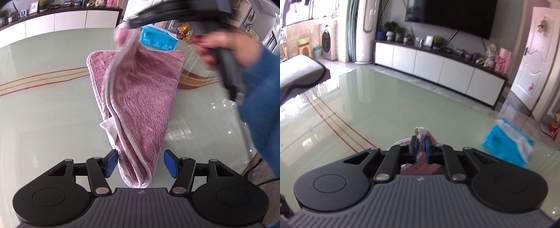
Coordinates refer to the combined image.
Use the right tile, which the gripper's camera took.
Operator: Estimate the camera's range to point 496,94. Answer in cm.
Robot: 130
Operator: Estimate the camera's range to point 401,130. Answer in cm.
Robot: 31
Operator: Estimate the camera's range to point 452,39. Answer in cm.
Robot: 156
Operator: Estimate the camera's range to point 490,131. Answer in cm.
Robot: 28
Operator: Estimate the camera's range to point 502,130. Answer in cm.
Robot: 27
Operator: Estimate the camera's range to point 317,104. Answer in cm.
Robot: 33
